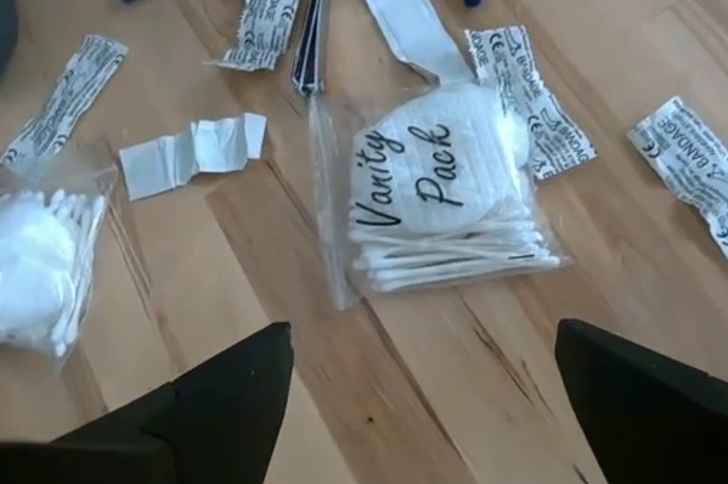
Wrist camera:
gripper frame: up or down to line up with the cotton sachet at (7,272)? Down
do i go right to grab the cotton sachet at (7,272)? No
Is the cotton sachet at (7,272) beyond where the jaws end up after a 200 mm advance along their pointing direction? No
